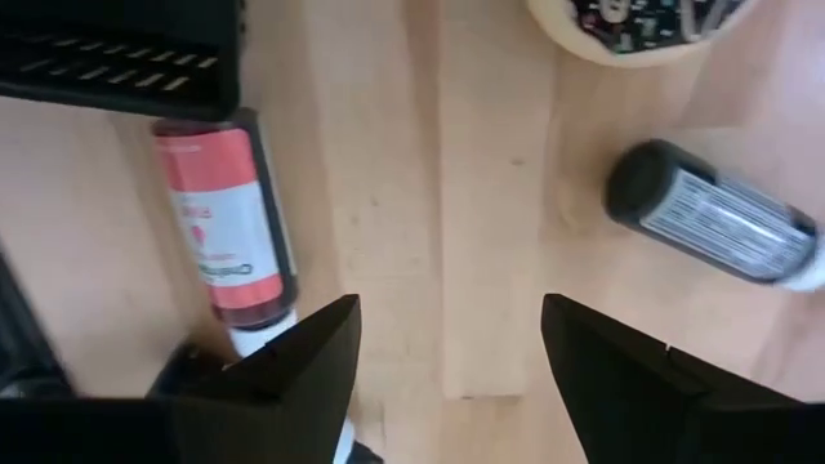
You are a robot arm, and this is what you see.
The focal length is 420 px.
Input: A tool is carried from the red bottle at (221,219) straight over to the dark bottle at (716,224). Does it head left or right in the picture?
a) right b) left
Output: a
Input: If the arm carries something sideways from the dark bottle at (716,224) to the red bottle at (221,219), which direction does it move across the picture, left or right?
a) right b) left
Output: b
